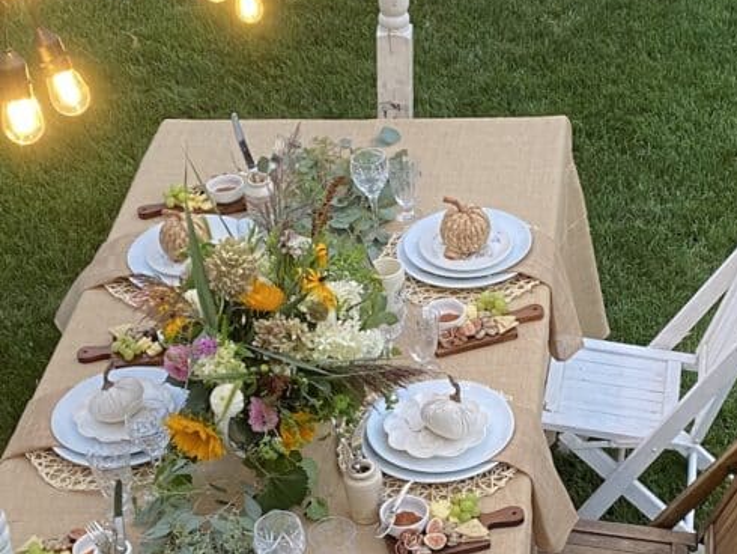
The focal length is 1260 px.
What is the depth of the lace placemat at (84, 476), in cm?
249.4
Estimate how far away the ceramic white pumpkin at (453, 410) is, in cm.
248.2
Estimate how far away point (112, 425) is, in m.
2.588
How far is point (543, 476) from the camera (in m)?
2.557
